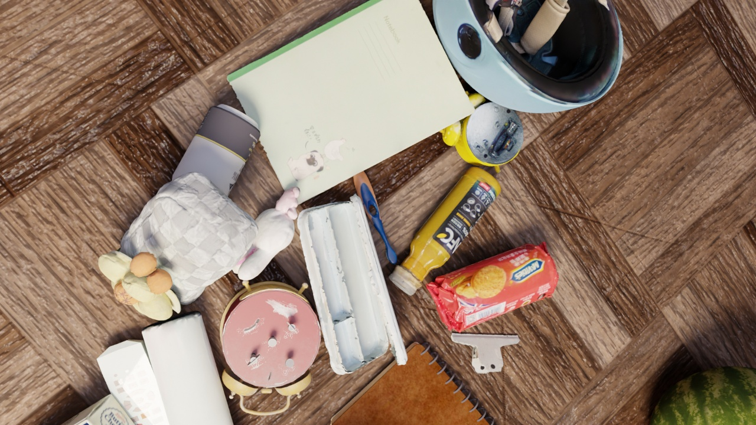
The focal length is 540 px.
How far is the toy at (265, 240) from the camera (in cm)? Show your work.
Edge pixels: (297, 205), (233, 270)
True size ≈ 10.9 cm
Size in the image = sqrt((297 - 233)^2 + (270 - 205)^2) = 91 px
Distance = focal length * true size / size in the image = 540 * 10.9 / 91 = 64.7 cm
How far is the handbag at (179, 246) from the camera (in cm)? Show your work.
Edge pixels: (228, 197), (131, 304)
True size ≈ 15.1 cm
Size in the image = sqrt((228 - 131)^2 + (304 - 197)^2) = 144 px
Distance = focal length * true size / size in the image = 540 * 15.1 / 144 = 56.6 cm
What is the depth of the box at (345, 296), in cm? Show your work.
Edge pixels: (326, 204), (369, 362)
True size ≈ 19.6 cm
Size in the image = sqrt((369 - 326)^2 + (362 - 204)^2) = 164 px
Distance = focal length * true size / size in the image = 540 * 19.6 / 164 = 64.5 cm
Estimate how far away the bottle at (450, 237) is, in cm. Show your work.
Edge pixels: (489, 174), (398, 288)
True size ≈ 19.1 cm
Size in the image = sqrt((489 - 398)^2 + (288 - 174)^2) = 146 px
Distance = focal length * true size / size in the image = 540 * 19.1 / 146 = 70.6 cm
